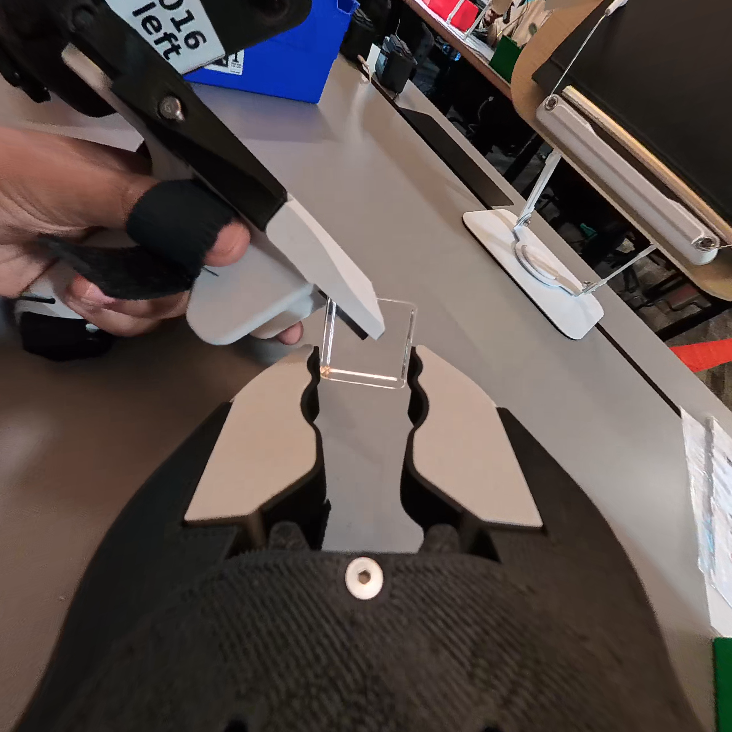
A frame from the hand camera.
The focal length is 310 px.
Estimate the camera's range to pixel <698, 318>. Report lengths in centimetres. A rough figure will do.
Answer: ~147 cm.
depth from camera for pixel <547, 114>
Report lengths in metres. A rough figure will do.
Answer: ~0.30 m.
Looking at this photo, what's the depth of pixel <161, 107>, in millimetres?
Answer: ~88 mm.
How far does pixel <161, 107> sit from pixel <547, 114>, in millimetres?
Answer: ~364 mm.
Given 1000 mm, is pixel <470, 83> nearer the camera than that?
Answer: No.
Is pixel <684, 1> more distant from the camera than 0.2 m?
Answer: Yes.
